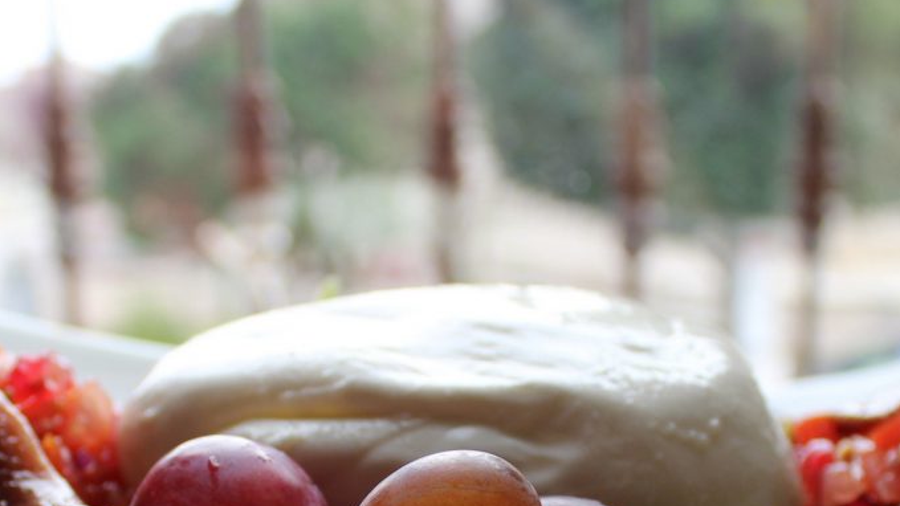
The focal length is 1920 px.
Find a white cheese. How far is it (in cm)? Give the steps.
Pixel: (495, 400)
Opposite edges: (161, 362), (785, 443)
Apparent size = √((785 − 161)² + (443 − 362)²) = 629 px
Physical size ≈ 8.4 cm
Depth = focal length × physical size ÷ apparent size = 1920 × 8.4 ÷ 629 = 25.6 cm
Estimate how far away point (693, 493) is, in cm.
25.1
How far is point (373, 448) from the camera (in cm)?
24.8
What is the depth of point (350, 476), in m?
0.25
